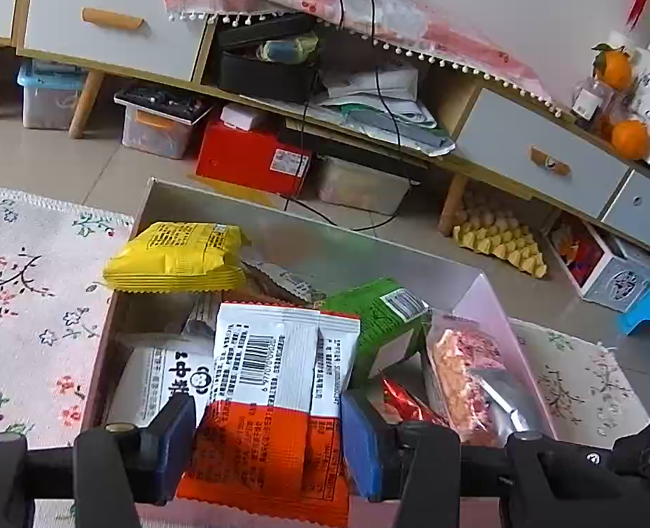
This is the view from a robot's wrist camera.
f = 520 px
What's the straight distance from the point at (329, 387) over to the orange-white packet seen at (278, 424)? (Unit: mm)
20
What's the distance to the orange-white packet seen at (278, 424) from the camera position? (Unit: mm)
142
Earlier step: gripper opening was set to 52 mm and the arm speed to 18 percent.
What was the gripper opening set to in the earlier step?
52 mm
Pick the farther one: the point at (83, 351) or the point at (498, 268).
point at (498, 268)
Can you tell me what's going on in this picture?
A gripper is reaching into an open box of packaged snacks on a floral cloth, with a low wooden cabinet and storage boxes behind it.
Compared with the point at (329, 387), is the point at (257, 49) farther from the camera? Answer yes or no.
yes
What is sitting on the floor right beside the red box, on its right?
A translucent plastic container
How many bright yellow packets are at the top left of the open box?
There is one yellow packet.
